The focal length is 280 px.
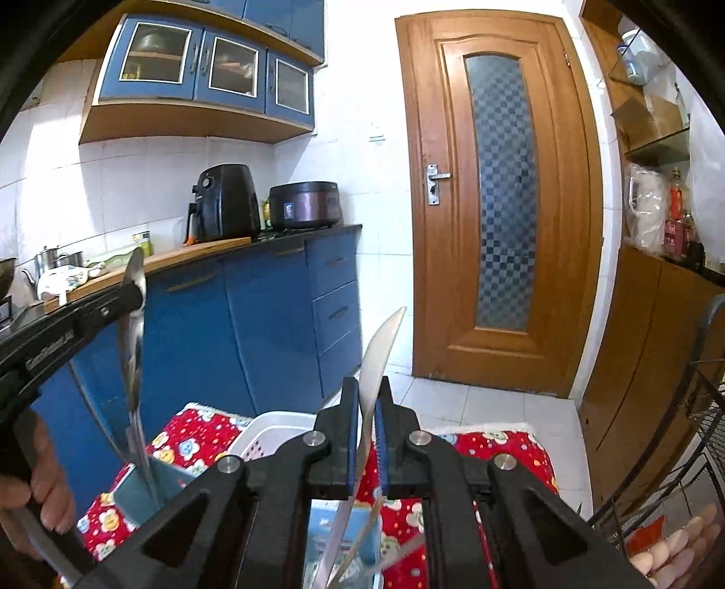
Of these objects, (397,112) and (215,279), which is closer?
(215,279)

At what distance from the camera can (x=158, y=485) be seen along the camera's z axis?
0.153m

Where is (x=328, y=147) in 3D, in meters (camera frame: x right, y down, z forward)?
(-0.176, -0.844, 1.214)

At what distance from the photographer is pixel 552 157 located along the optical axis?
2.636 ft

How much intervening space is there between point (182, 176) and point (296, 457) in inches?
50.77

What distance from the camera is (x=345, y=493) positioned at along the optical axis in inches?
2.60

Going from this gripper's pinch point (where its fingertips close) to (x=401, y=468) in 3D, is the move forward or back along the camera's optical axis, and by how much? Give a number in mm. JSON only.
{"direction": "back", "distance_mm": 57}

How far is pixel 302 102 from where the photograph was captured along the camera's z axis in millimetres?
1056

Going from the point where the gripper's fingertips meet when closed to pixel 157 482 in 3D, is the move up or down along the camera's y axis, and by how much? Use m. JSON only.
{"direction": "down", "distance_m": 0.104}

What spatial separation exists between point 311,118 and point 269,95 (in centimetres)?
32.1

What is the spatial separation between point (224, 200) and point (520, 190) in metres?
1.129

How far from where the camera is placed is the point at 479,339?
1.214 meters

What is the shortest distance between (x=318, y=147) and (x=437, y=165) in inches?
24.85

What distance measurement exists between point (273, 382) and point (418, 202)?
928 mm

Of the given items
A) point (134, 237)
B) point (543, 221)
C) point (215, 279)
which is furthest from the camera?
point (543, 221)

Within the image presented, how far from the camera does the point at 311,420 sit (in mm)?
290

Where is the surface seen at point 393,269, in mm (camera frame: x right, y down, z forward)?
(145, -216, 1311)

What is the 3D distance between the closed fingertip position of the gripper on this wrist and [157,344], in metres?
0.614

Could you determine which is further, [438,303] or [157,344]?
[438,303]

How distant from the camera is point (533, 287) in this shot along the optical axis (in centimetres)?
103.3

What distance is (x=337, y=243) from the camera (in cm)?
117.7

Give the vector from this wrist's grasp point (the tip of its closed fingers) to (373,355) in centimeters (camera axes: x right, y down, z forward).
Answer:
(0.3, -1.9, -1.3)

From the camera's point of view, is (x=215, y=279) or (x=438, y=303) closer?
(x=215, y=279)

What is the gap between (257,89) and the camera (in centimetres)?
79.9

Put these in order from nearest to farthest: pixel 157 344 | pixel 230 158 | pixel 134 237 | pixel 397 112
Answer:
1. pixel 157 344
2. pixel 134 237
3. pixel 397 112
4. pixel 230 158

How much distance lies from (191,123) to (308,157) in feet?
2.176

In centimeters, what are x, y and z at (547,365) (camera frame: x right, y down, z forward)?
(87.1, 24.3, 109.6)
